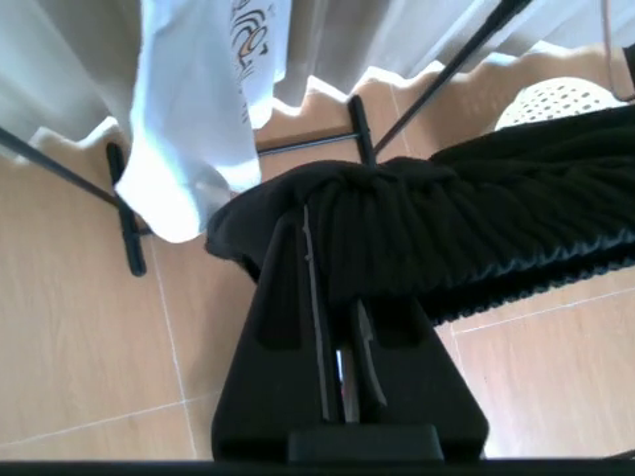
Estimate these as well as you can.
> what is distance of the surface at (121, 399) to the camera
117.3 cm
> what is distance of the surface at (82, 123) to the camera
111.6 cm
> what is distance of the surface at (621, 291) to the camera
139.1 cm
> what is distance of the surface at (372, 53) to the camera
109.1 cm
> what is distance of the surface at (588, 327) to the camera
135.5 cm
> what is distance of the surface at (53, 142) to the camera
122.9 cm
